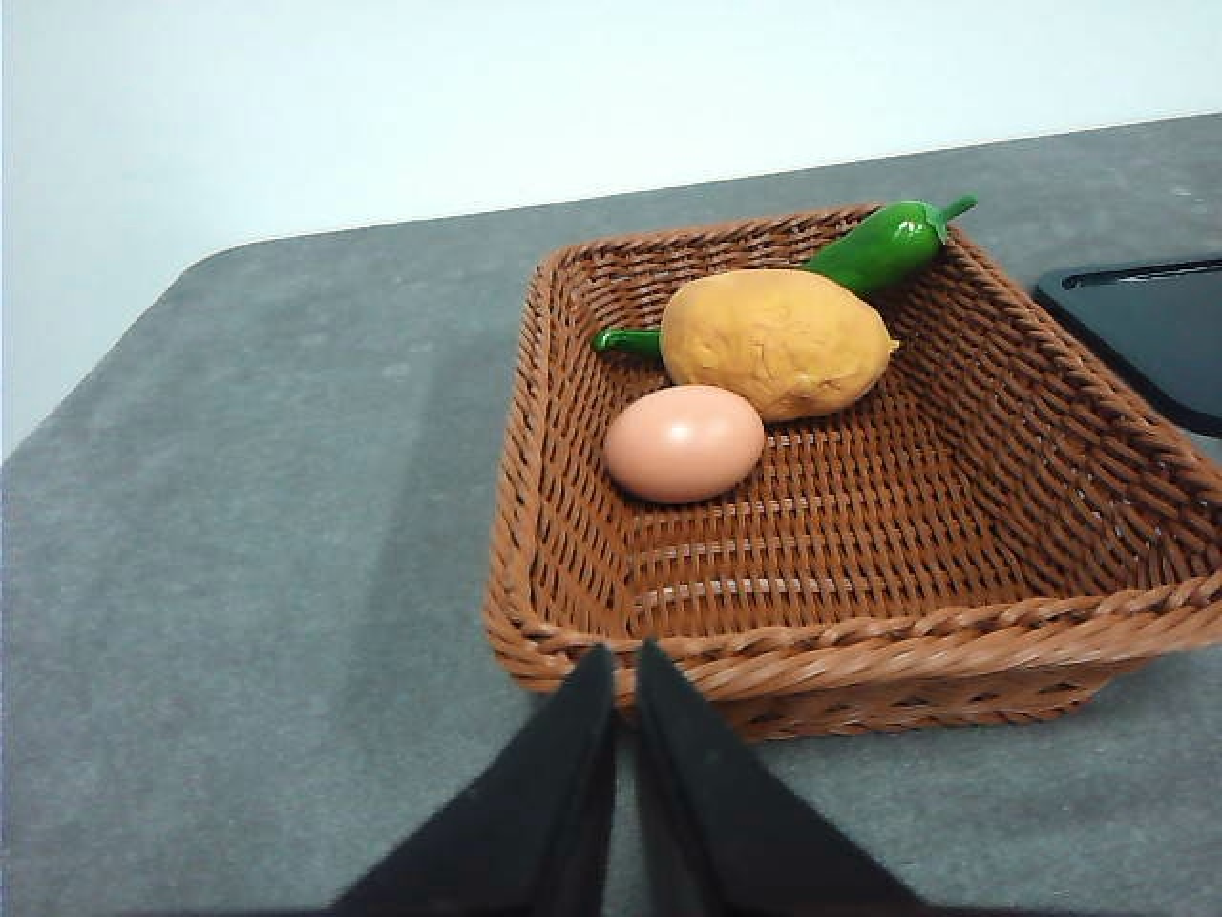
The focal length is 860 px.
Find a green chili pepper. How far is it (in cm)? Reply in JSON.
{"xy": [877, 247], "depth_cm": 38.1}
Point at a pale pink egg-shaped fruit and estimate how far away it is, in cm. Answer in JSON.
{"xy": [686, 440], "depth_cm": 30.7}
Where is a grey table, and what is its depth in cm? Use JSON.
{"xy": [231, 497], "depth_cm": 38.4}
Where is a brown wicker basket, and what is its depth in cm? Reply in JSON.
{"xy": [575, 554], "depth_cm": 27.1}
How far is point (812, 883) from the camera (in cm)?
6.9
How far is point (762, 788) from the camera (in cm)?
8.3
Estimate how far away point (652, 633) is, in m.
0.28
